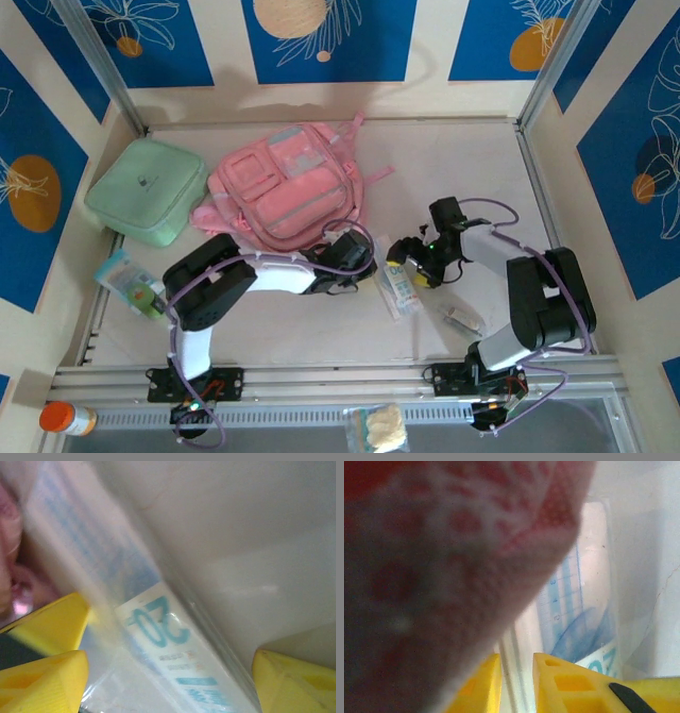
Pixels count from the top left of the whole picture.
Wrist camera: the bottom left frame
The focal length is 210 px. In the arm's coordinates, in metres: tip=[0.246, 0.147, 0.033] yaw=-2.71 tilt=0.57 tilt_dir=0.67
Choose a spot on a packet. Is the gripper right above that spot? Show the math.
Packet: at (157, 623)
Going straight down, the gripper lands at: (190, 633)
Error right in the image ≈ -0.021 m
Error up in the image ≈ -0.003 m
Image right, in the arm's axes = (cos(yaw), sin(yaw)) = (cos(-2.71), sin(-2.71)) = (-0.908, -0.418)
Image up, in the arm's axes = (-sin(yaw), cos(yaw)) = (0.418, -0.908)
Move = error right × image right + error up × image up = -0.021 × (-0.908, -0.418) + (-0.003) × (0.418, -0.908) = (0.018, 0.012) m
New position = tip + move = (0.246, 0.147) + (0.018, 0.012) = (0.264, 0.159) m
Length of the move = √(0.018² + 0.012²) = 0.022 m
Lined up (within 0.02 m)? 0.022 ≥ 0.02, so no
